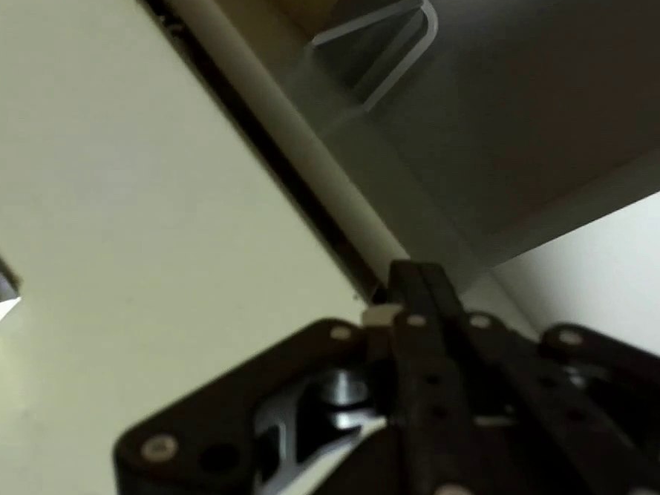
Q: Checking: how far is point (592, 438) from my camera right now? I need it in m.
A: 0.084 m
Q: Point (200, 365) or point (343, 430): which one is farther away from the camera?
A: point (200, 365)
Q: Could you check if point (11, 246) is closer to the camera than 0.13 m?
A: nope
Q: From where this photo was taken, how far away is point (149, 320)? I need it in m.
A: 0.192 m
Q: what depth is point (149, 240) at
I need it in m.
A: 0.189 m
